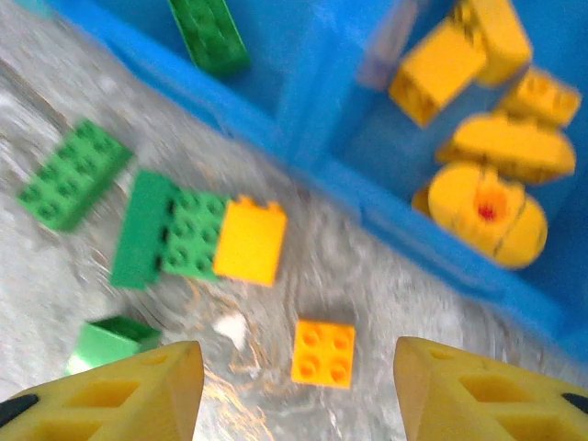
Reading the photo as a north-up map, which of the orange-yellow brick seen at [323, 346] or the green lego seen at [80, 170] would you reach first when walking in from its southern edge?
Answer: the orange-yellow brick
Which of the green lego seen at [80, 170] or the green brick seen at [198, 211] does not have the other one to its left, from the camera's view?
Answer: the green lego
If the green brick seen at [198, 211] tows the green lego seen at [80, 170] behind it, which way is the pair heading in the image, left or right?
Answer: right
